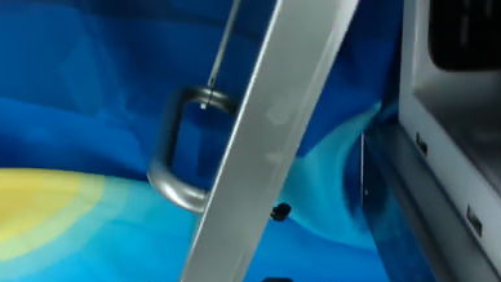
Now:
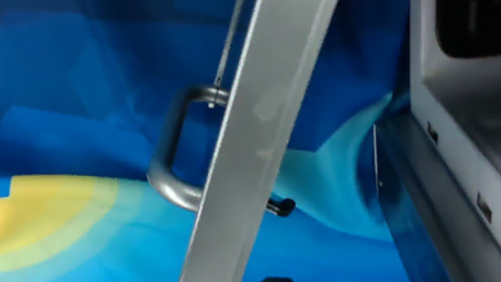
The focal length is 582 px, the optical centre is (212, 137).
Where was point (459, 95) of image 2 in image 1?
[449, 107]
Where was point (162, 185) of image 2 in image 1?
[162, 185]
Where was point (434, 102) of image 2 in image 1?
[425, 114]
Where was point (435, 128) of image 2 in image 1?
[424, 139]
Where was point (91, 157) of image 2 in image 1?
[77, 152]
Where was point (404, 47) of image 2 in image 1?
[396, 57]
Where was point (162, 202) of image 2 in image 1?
[150, 201]
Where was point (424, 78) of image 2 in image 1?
[414, 89]
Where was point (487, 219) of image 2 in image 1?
[477, 232]
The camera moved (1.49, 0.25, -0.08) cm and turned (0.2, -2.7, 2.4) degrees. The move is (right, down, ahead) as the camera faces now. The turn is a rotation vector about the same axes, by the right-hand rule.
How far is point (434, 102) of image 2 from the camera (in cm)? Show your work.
In image 1: (425, 114)
Lens distortion: small
Corrected for the turn = (425, 114) rotated by (-0.2, 2.7, -2.4) degrees = (455, 106)
Disparity in x = 455 − 434 = 21 px
Pixels from centre = 455 − 212 = 243 px
Depth = (focal length × move right − pixels from centre × move ahead) / disparity = (582 × 1.49 − 243 × (-0.08)) / 21 = (867.18 − (-19.44)) / 21 = 886.62 / 21 = 42.2 cm
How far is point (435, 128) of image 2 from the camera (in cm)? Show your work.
In image 1: (424, 139)
Lens distortion: small
Corrected for the turn = (424, 139) rotated by (-0.2, 2.7, -2.4) degrees = (456, 131)
Disparity in x = 456 − 435 = 21 px
Pixels from centre = 456 − 212 = 244 px
Depth = (focal length × move right − pixels from centre × move ahead) / disparity = (582 × 1.49 − 244 × (-0.08)) / 21 = (867.18 − (-19.52)) / 21 = 886.7 / 21 = 42.2 cm
